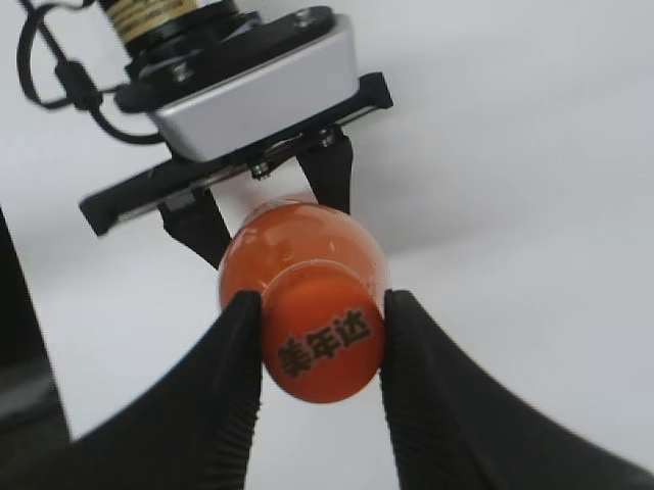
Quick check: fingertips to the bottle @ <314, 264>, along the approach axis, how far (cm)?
about 1.2 centimetres
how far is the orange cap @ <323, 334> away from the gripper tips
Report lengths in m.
about 0.008 metres
